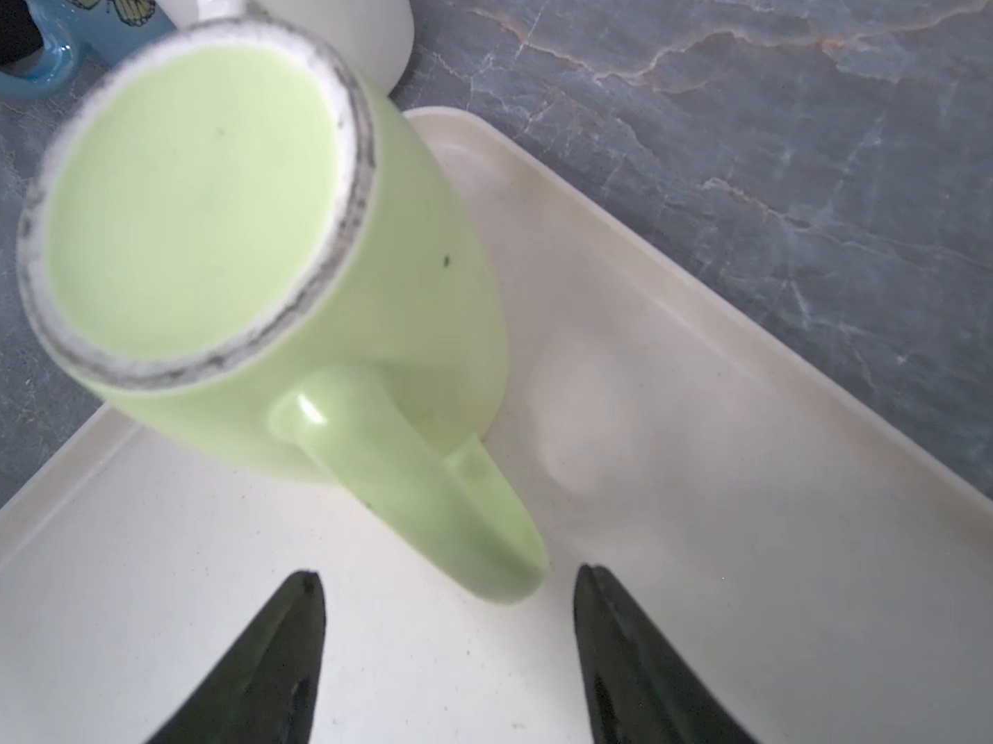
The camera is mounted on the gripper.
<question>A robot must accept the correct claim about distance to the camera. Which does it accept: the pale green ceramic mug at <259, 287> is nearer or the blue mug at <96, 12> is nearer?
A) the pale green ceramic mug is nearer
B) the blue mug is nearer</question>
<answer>A) the pale green ceramic mug is nearer</answer>
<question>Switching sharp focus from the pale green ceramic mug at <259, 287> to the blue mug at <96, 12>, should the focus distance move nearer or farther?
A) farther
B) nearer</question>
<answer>A) farther</answer>
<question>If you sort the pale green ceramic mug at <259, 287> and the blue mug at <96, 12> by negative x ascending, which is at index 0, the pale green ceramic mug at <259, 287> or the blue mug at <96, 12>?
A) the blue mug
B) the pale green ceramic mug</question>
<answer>B) the pale green ceramic mug</answer>
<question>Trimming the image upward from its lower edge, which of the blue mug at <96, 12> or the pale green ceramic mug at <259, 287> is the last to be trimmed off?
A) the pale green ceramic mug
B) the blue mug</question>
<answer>B) the blue mug</answer>
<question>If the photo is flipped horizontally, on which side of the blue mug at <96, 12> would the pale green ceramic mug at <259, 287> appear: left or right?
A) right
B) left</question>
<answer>B) left</answer>
